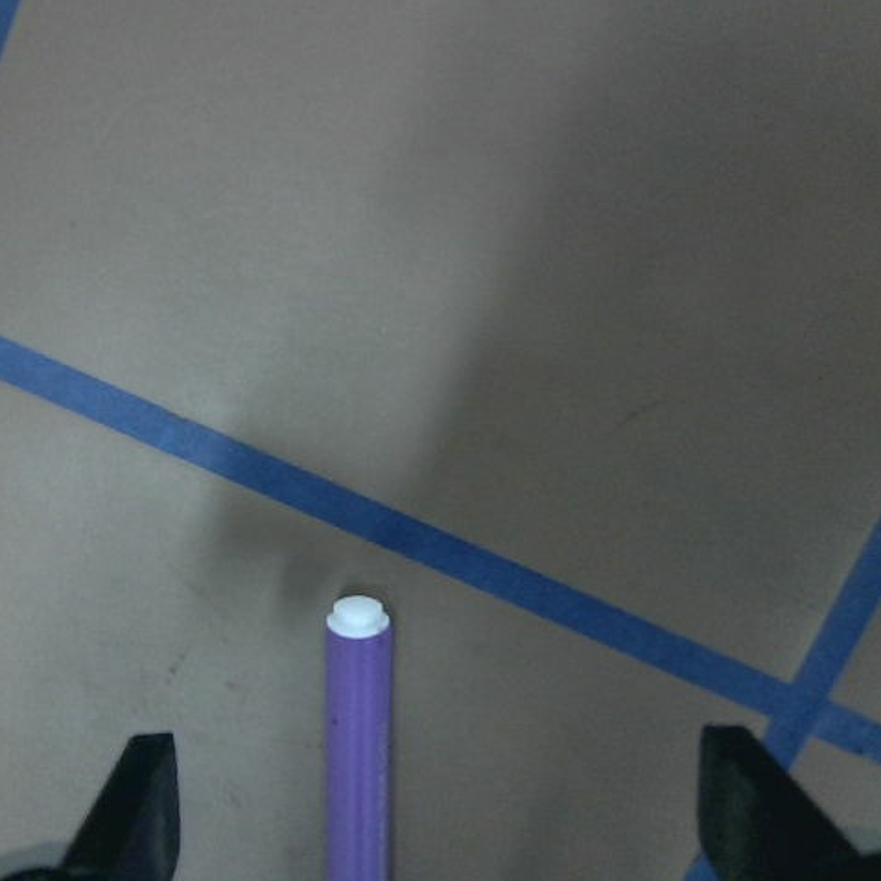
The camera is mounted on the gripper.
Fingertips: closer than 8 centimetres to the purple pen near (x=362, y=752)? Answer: Yes.
